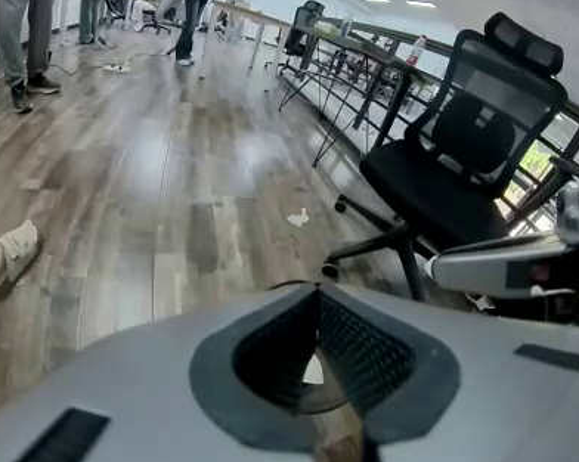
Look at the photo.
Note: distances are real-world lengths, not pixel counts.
Q: Please give distance of the point at (x=282, y=245) from the point at (x=226, y=216). No need to be exact.
A: approx. 9 inches
Q: How far away does the point at (x=145, y=253) sit from the point where this was shot? No need to be exact.
A: approx. 25 inches
Q: I need the actual distance from the point at (x=145, y=253) to the point at (x=213, y=78), not the on-screen one. No need to be exact.
A: approx. 79 inches
Q: Calculate the distance from the point at (x=307, y=177) to the point at (x=144, y=223). No need to be exact.
A: approx. 32 inches
